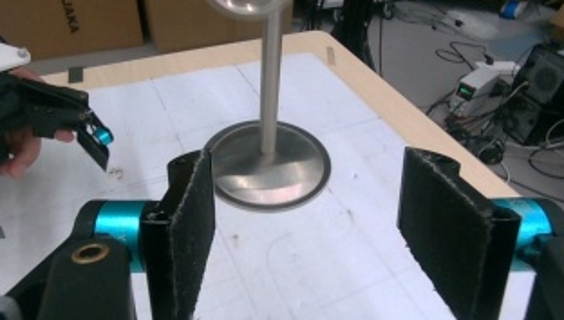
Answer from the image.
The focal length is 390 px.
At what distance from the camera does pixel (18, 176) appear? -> Close to 34 cm.
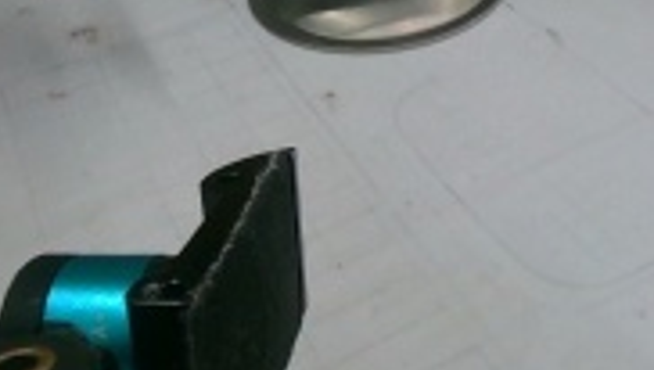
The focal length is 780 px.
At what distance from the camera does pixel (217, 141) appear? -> Close to 36 cm.
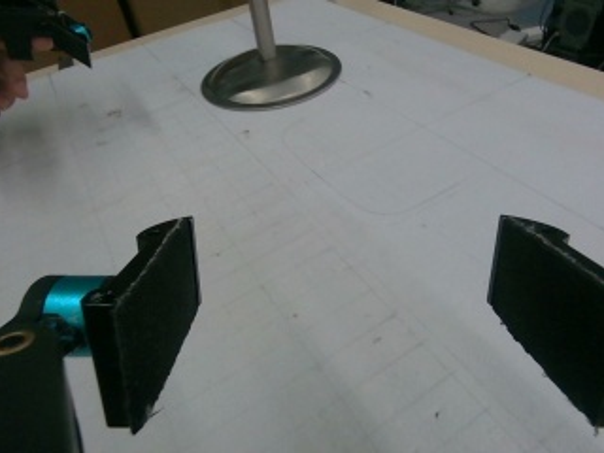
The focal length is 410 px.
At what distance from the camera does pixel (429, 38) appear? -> Close to 46 cm.
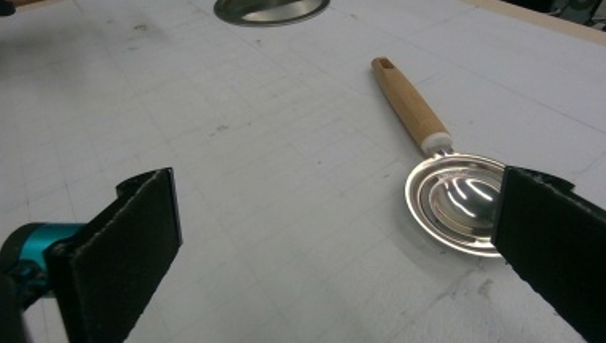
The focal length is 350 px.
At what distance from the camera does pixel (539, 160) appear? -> Close to 22 cm.
